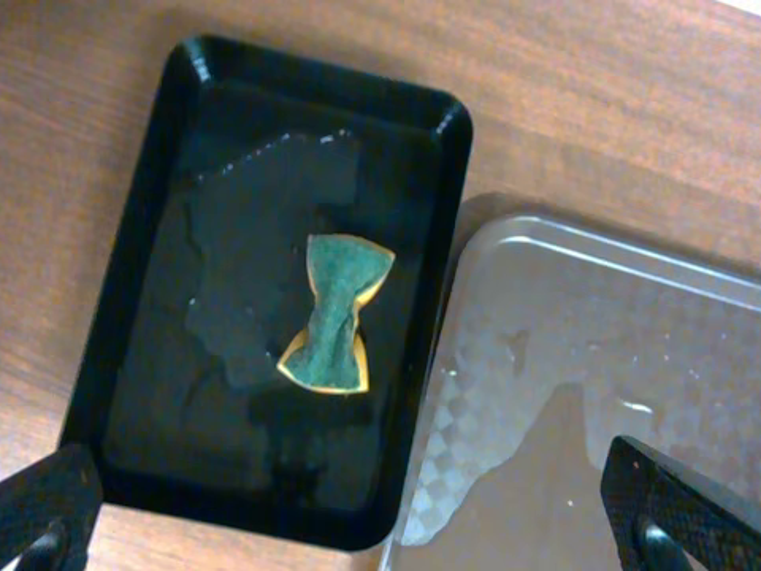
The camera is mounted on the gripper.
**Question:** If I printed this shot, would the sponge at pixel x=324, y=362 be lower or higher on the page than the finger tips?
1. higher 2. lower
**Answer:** 1

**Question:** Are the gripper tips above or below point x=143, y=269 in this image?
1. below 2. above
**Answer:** 1

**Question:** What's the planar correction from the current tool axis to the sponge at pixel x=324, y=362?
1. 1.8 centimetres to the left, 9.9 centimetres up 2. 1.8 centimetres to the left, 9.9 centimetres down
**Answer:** 2

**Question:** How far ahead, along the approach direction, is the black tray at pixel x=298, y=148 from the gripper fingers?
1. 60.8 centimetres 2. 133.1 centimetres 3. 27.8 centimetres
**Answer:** 3

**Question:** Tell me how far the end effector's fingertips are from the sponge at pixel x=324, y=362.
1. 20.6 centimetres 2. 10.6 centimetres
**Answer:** 1

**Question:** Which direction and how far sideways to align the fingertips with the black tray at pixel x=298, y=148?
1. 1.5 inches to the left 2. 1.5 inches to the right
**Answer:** 1

